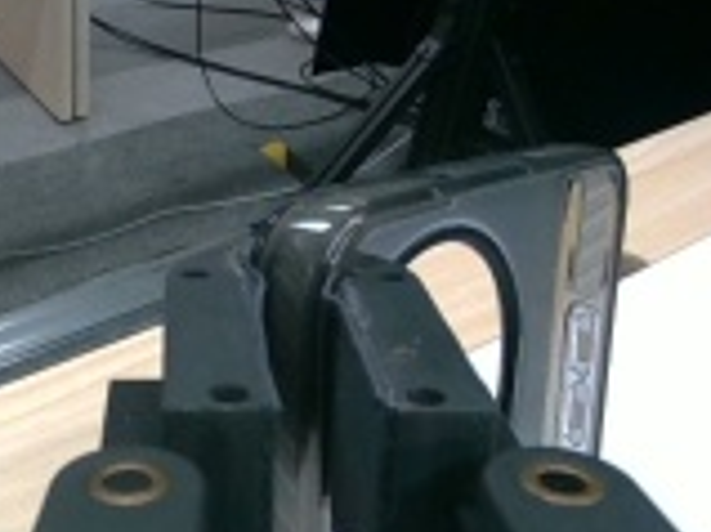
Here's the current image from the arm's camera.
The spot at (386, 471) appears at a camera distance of 8 centimetres.
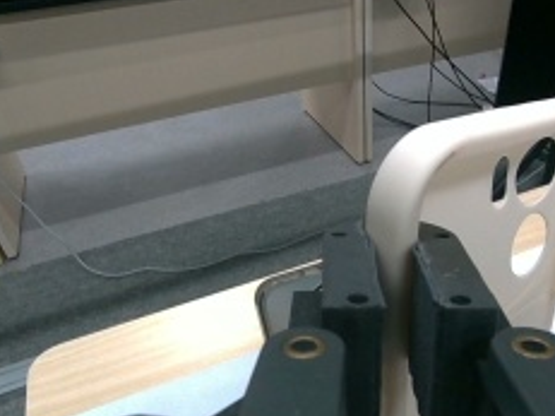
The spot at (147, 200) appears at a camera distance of 189 centimetres.
